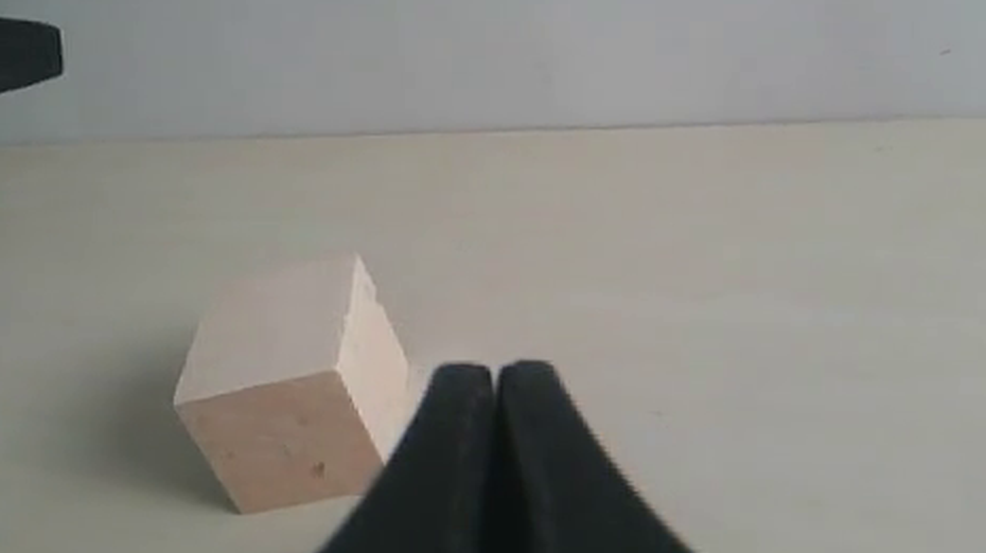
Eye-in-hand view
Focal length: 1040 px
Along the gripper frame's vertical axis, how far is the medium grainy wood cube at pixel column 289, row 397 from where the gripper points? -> 18.8 centimetres down
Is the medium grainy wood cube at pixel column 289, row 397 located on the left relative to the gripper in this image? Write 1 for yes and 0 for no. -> 1
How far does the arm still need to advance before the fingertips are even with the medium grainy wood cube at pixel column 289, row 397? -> 29.1 centimetres
